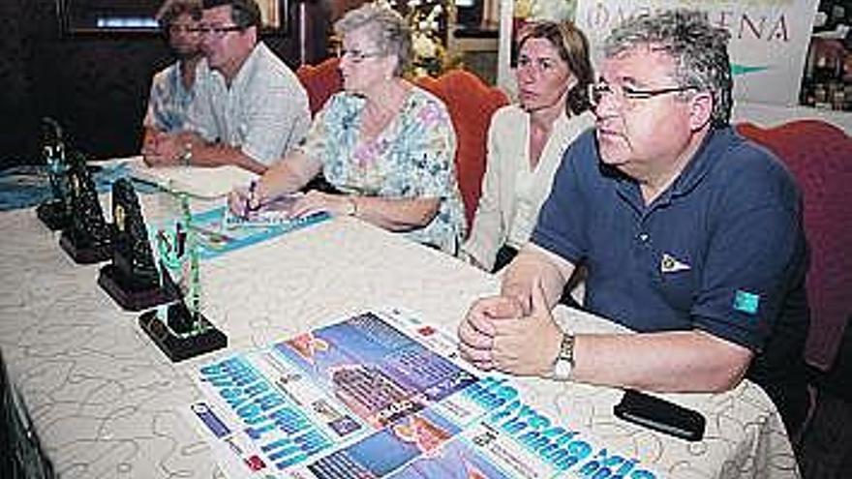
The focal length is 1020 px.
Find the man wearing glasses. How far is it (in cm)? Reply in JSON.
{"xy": [659, 237], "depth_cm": 183.5}
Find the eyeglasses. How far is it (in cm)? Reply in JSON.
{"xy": [628, 93], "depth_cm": 174.6}
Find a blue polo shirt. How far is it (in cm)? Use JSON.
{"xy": [686, 244], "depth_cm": 179.0}
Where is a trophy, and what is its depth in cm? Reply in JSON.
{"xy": [186, 281], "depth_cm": 169.5}
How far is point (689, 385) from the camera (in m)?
1.568
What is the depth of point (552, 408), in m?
1.516
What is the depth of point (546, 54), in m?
2.617
